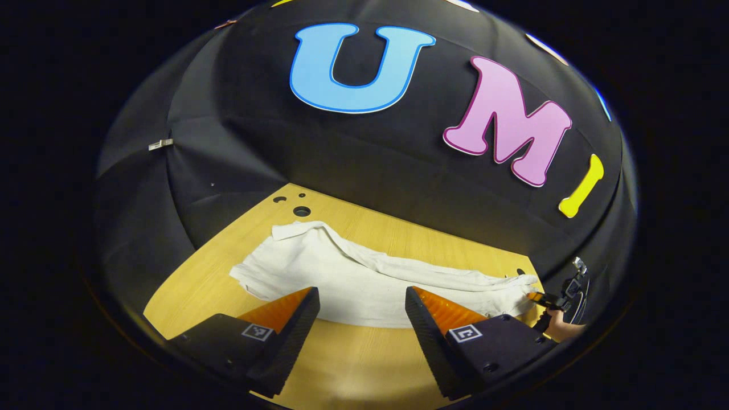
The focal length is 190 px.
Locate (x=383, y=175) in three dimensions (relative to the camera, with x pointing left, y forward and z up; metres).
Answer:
(-0.052, 0.495, 0.101)

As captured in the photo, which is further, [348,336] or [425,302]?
[348,336]

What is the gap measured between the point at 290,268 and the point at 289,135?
40.5 cm

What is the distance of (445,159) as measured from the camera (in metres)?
0.407

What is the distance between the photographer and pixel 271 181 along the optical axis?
61.6 cm

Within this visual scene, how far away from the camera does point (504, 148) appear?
0.327 metres

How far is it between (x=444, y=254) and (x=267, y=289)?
0.491m

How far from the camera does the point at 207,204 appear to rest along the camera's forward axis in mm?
540

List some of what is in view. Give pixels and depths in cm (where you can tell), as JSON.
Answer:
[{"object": "white trousers", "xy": [364, 279], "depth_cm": 36.8}, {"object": "wooden table", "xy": [353, 364]}]

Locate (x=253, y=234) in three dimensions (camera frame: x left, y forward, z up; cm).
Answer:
(29.1, 40.7, -7.9)

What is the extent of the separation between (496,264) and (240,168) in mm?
1013

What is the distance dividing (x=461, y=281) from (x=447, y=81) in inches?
22.25

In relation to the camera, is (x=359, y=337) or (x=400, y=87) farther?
(x=400, y=87)

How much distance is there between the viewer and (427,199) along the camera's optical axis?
514 millimetres

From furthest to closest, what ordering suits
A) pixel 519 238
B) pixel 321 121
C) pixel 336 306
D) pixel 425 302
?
pixel 519 238, pixel 321 121, pixel 336 306, pixel 425 302

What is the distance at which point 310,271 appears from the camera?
0.355m

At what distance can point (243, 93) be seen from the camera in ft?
1.154

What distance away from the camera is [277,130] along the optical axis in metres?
0.448
